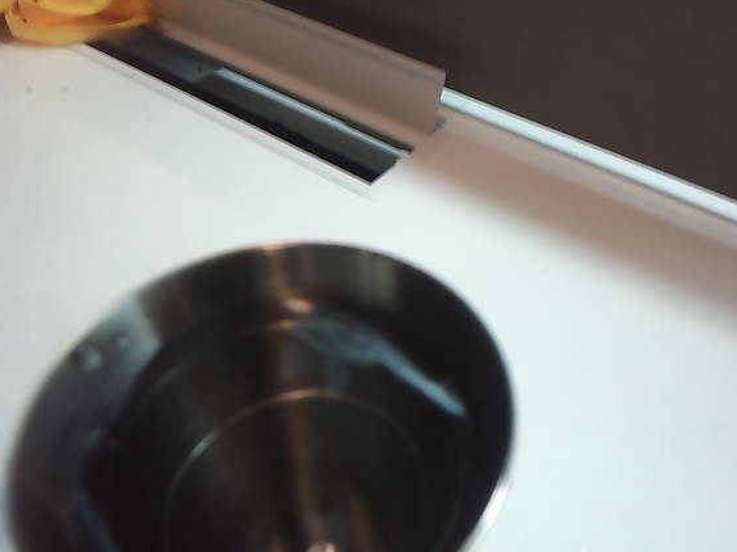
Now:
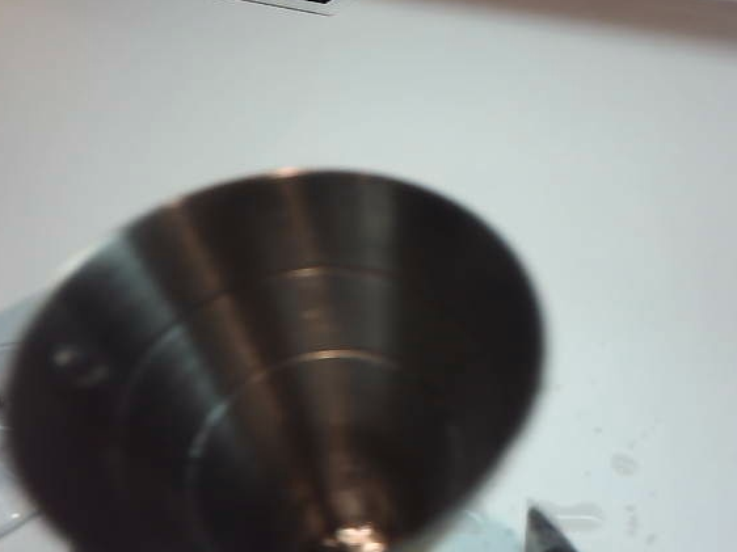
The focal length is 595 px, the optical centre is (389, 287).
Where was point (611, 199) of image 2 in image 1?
[590, 492]
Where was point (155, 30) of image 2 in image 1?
[216, 191]
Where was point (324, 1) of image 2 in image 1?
[370, 181]
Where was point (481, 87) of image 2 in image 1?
[498, 324]
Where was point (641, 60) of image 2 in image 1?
[640, 316]
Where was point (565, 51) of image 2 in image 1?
[576, 291]
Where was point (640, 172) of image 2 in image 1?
[618, 462]
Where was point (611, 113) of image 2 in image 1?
[604, 381]
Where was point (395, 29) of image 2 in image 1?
[430, 231]
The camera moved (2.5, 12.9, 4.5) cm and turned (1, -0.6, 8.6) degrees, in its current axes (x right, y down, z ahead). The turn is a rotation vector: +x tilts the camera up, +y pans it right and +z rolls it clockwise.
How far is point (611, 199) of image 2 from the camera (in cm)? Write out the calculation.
Match in image 1: (590, 492)
Lens distortion: small
With the camera's turn undone = (590, 492) rotated by (-1, 0.6, -8.6) degrees = (628, 471)
Shift in y = 471 - 199 = 272 px
Pixels from centre = 471 - 287 = 184 px
Depth = (focal length * move down - pixels from centre * move ahead) / shift = (595 * 12.9 - 184 * 4.5) / 272 = (7675.5 - 828) / 272 = 6847.5 / 272 = 25.2 cm
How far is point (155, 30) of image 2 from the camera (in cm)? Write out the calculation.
Match in image 1: (216, 191)
Lens distortion: small
With the camera's turn undone = (216, 191) rotated by (-1, 0.6, -8.6) degrees = (212, 228)
Shift in y = 228 - 30 = 198 px
Pixels from centre = 228 - 287 = -59 px
Depth = (focal length * move down - pixels from centre * move ahead) / shift = (595 * 12.9 - (-59) * 4.5) / 198 = (7675.5 - (-265.5)) / 198 = 7941 / 198 = 40.1 cm
